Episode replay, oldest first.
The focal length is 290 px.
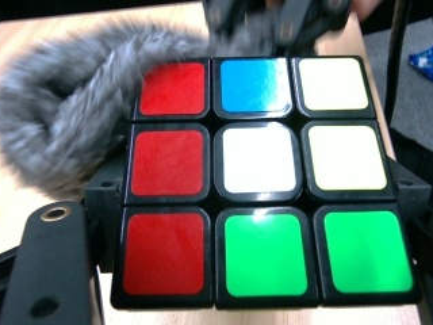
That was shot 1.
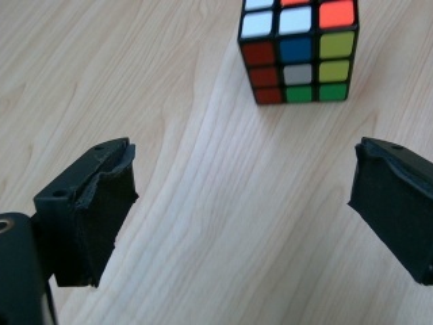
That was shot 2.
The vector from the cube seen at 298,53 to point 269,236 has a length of 3.8 in.
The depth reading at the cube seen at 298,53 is 5.8 in.
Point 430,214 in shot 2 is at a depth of 2.8 in.
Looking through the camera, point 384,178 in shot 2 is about 3.4 in away.
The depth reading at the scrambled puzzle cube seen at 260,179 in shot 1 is 2.8 in.
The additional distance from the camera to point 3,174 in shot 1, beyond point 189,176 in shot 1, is 8.6 in.
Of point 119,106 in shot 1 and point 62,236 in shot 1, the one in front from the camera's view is point 62,236 in shot 1.
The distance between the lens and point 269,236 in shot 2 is 6.2 in.
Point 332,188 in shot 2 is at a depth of 6.2 in.
